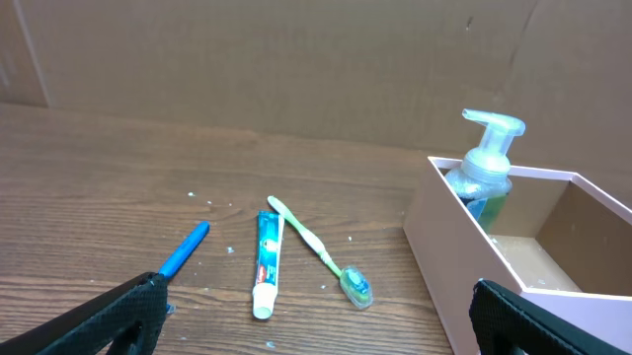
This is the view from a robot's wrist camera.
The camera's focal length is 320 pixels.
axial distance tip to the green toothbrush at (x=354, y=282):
155 millimetres.
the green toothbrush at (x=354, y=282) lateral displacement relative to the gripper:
Right 34 millimetres.
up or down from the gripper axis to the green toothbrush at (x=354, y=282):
Down.
